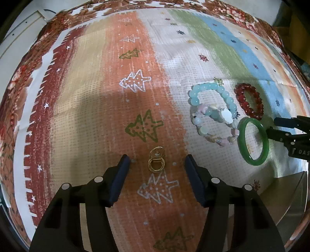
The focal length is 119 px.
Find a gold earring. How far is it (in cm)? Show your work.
Pixel: (156, 161)
Edge pixels: (156, 146), (156, 172)
Apparent span = 172 − 146 = 26 px
Physical span ≈ 2.8 cm
Depth = focal length × physical span ÷ apparent span = 119 × 2.8 ÷ 26 = 12.8 cm
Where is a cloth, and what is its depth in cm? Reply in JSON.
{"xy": [93, 108], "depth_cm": 13.8}
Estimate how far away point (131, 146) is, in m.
0.12
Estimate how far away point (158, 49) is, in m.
0.18
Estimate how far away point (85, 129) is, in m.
0.13
